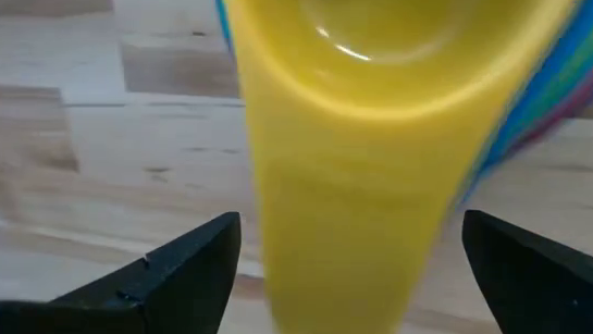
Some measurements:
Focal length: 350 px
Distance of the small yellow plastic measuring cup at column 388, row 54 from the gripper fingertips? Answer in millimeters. From the fingertips, the distance to the small yellow plastic measuring cup at column 388, row 54 comes to 57 mm.
